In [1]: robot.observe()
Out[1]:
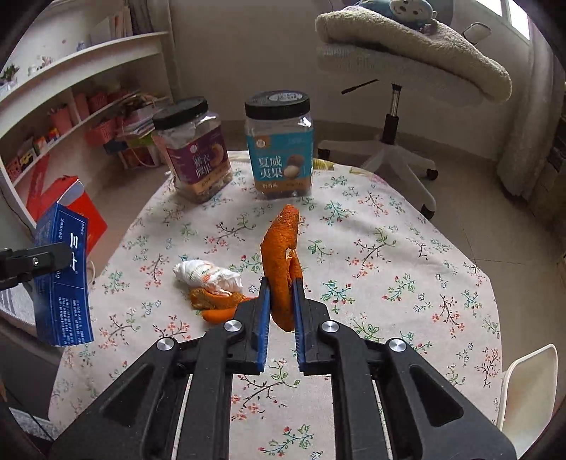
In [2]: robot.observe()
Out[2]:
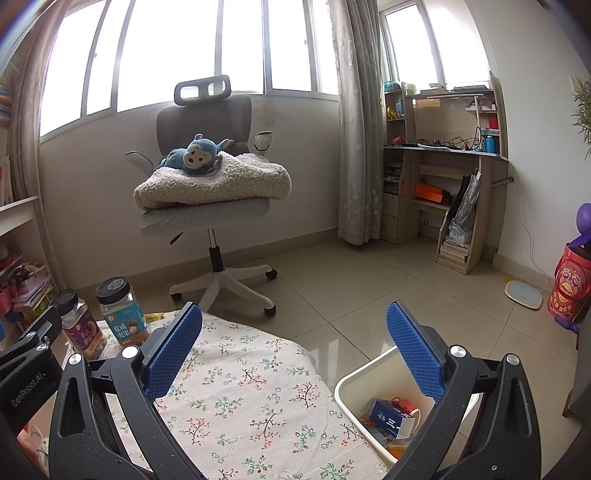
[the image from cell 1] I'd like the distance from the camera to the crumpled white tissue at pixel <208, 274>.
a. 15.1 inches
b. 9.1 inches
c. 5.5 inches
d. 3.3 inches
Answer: b
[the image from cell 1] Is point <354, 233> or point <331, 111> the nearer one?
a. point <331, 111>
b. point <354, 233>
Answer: b
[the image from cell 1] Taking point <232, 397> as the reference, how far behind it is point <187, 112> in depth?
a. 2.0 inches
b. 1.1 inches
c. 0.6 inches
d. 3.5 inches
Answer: d
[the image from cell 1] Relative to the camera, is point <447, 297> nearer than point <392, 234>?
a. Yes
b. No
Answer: a
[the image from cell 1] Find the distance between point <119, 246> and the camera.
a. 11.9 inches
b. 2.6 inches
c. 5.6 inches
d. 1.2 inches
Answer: a
